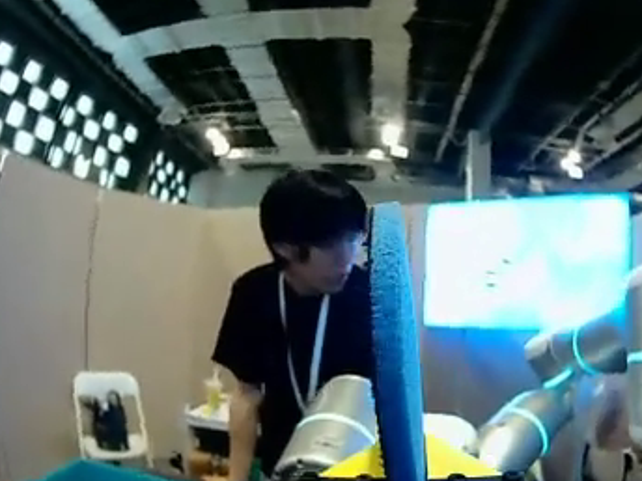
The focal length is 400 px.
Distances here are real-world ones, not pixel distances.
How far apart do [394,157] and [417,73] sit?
106.71 inches

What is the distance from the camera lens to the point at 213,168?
9.34 m

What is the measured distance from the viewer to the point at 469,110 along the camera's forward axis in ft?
21.70

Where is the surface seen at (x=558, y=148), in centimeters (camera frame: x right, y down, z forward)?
(479.2, -206.8, 697.7)

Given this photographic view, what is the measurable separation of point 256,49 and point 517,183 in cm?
611.5

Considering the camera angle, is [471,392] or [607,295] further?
[471,392]

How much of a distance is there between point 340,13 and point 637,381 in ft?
18.47

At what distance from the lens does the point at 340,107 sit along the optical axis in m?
7.30

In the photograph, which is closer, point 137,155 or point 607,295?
point 607,295

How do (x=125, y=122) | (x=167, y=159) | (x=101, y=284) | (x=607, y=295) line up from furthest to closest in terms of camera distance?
1. (x=167, y=159)
2. (x=125, y=122)
3. (x=101, y=284)
4. (x=607, y=295)

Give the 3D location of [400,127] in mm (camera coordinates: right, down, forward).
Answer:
(1478, -2245, 7474)

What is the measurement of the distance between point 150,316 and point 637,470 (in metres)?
2.87

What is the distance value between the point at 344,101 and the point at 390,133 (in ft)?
4.14

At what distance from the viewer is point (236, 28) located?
5.16 metres

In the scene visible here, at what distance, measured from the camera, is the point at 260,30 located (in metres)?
5.22

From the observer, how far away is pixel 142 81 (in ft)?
20.80

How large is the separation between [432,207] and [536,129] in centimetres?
620.8

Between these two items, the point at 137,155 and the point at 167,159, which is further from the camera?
the point at 167,159

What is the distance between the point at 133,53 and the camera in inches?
218.58

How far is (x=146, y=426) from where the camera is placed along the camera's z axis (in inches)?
87.89

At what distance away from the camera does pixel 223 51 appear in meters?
5.91

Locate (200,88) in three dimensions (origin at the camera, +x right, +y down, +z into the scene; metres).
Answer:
(-2.399, -2.867, 6.914)

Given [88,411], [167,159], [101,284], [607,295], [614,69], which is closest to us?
[607,295]
